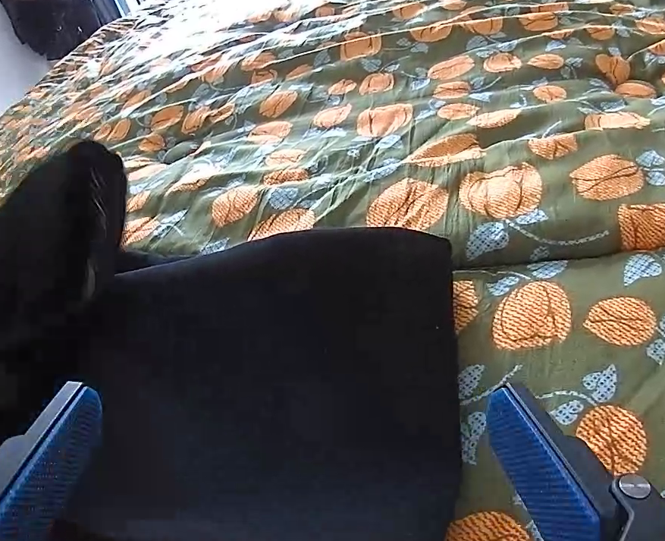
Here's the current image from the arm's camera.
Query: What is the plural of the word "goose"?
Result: Geese
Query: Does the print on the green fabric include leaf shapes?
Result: Yes
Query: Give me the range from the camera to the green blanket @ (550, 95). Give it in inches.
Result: 12.3 inches
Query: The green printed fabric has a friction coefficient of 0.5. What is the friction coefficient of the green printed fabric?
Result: 0.5
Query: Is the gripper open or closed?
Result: Open
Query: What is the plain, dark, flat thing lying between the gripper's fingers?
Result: Folded black cloth
